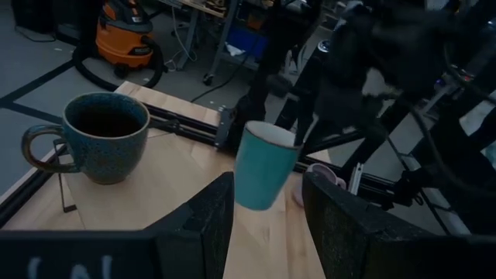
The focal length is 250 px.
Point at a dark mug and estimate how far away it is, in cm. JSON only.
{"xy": [102, 130], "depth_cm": 37.2}
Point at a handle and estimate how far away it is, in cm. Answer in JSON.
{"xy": [39, 130], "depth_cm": 28.0}
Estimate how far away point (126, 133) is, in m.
0.382
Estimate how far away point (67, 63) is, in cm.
216.7
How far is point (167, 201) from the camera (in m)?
0.391
